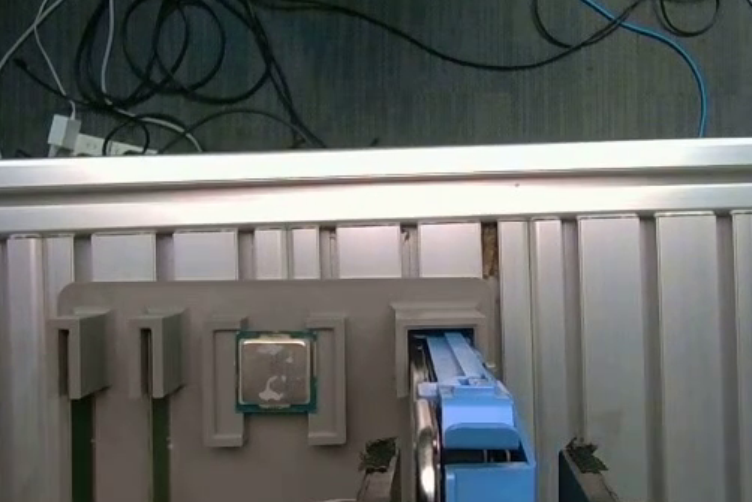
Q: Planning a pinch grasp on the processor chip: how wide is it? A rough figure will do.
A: 3 centimeters
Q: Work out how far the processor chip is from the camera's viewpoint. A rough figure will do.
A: 27 centimeters
